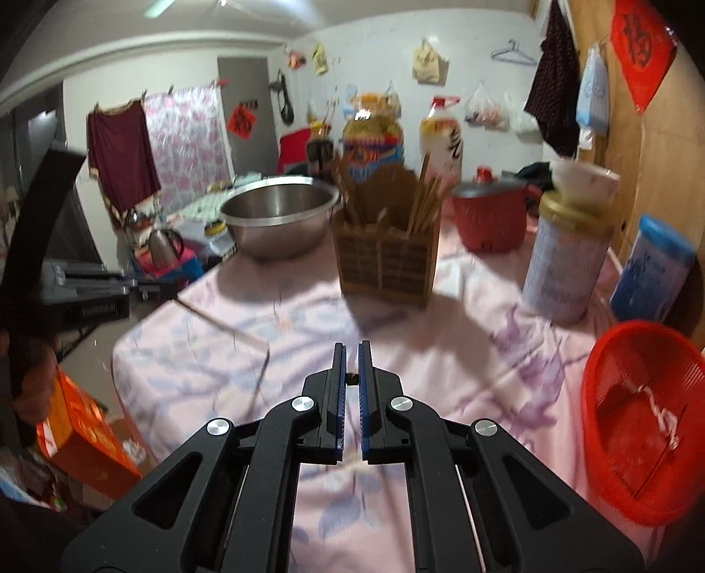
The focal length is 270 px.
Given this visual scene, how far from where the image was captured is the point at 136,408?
0.25 m

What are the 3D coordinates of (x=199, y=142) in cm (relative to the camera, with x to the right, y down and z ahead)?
(-150.3, -136.6, 209.3)

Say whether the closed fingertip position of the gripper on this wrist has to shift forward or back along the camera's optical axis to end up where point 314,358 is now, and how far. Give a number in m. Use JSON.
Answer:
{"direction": "forward", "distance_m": 0.207}

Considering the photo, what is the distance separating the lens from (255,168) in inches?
111.48

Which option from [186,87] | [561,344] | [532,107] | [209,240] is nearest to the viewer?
[561,344]

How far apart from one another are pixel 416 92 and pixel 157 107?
2.42m

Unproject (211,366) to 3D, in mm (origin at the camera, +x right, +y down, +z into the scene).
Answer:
(-196, 117, 327)

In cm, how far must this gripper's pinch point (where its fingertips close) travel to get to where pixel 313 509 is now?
17.3

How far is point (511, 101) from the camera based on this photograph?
65.98 inches

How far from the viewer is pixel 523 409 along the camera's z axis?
23.3 cm

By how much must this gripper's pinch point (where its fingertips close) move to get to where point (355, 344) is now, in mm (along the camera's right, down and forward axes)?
(2, 45, 223)

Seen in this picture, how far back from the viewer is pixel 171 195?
2.00 meters

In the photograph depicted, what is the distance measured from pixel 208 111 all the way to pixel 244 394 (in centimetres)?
286.9

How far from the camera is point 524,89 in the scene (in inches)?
61.42

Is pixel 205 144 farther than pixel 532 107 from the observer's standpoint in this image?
Yes

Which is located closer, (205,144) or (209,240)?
(209,240)

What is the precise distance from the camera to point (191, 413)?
259 millimetres

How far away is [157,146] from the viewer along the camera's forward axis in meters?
1.72

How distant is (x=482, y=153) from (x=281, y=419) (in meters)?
2.70

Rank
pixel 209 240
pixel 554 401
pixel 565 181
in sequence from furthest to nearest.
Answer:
pixel 209 240, pixel 565 181, pixel 554 401

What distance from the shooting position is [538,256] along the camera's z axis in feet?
1.10

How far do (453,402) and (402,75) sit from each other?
2.79 metres

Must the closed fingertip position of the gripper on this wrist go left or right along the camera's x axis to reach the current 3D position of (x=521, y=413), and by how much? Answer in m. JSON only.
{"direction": "right", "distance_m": 0.184}

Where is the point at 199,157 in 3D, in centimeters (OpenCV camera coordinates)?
(-150.2, -121.9, 214.8)

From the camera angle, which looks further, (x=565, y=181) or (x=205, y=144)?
(x=205, y=144)

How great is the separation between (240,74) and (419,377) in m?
3.36

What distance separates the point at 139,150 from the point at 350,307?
8.058ft
